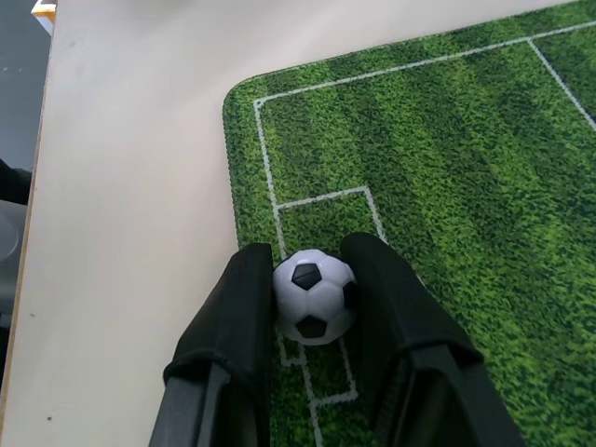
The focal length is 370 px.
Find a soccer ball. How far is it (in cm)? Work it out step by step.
Pixel: (315, 291)
Endpoints: (310, 249), (322, 343)
Span in the image = √((322 − 310)² + (343 − 249)²) = 95 px
Actual span ≈ 2.1 cm
Depth = focal length × actual span ÷ span in the image = 370 × 2.1 ÷ 95 = 8.2 cm
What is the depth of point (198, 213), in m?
0.113
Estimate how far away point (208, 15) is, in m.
0.156
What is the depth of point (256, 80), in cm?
13.2
